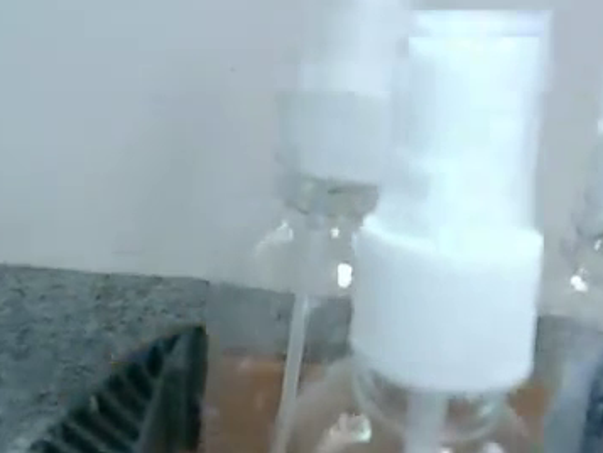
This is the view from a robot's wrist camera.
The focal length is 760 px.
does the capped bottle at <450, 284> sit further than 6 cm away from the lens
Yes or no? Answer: Yes.
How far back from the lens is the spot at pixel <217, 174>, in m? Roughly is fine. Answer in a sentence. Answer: Relative to the camera, the spot at pixel <217, 174> sits at a depth of 0.29 m.
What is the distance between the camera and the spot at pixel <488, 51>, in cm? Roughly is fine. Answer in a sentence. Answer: Looking through the camera, the spot at pixel <488, 51> is about 9 cm away.
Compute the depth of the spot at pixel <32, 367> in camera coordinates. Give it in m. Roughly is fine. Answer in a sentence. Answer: The spot at pixel <32, 367> is at a depth of 0.25 m.
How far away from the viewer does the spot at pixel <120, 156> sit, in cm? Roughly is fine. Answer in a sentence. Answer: Seen from the camera, the spot at pixel <120, 156> lies at a depth of 28 cm.
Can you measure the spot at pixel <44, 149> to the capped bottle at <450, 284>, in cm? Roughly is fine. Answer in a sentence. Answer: Between the spot at pixel <44, 149> and the capped bottle at <450, 284>, the distance is 22 cm.
